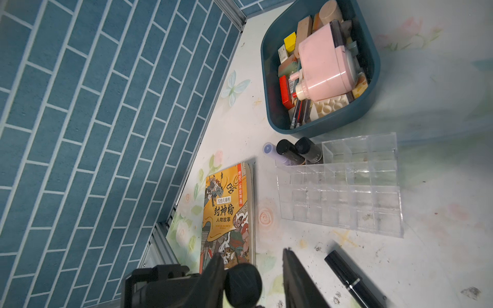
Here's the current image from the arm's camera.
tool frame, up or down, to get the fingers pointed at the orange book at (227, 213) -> In the gripper's frame, the vertical direction toward the orange book at (227, 213) is down.
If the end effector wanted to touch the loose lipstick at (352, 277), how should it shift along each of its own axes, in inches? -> 5.0 inches to the right, 5.1 inches down and 2.8 inches forward from the fingertips.
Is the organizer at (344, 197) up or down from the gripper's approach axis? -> In the end effector's frame, the vertical direction toward the organizer at (344, 197) is down.
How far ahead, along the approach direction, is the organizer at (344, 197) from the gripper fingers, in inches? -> It's 5.6 inches.
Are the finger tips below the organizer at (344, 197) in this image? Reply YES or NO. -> YES.
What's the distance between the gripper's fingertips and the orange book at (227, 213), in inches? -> That's about 11.7 inches.
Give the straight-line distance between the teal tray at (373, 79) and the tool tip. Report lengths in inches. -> approx 9.1 inches
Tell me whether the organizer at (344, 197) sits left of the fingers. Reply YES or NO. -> NO
